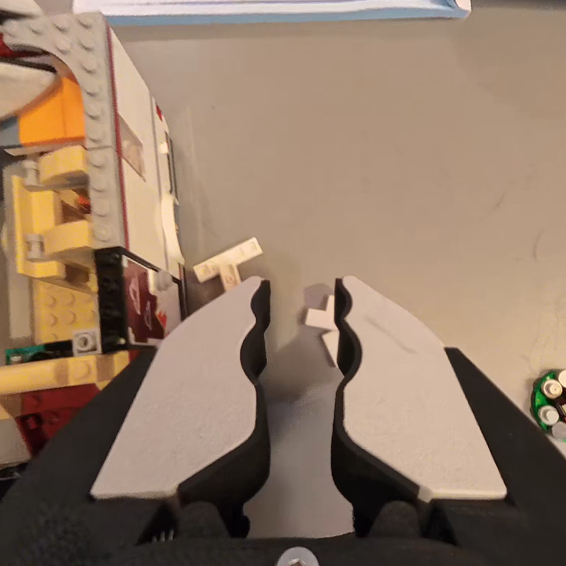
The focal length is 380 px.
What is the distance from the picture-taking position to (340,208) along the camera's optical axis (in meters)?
0.186

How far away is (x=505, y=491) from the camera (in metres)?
0.059

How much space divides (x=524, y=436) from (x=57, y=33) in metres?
0.175

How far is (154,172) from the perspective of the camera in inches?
6.48

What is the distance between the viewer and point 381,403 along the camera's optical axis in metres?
0.077

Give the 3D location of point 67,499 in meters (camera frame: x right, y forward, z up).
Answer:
(-0.035, 0.062, -0.035)

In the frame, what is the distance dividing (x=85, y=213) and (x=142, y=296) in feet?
0.126

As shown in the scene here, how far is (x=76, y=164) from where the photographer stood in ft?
0.409

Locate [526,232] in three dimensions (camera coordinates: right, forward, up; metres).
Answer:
(0.116, 0.177, 0.023)

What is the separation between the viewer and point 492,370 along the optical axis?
0.167m

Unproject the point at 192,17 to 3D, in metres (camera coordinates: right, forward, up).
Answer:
(-0.044, 0.206, 0.133)

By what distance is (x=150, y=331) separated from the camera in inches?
5.28

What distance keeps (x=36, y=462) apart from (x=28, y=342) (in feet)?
0.360

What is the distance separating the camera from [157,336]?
0.461 feet

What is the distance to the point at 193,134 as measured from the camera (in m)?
0.198

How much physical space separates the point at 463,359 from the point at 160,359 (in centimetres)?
7.2
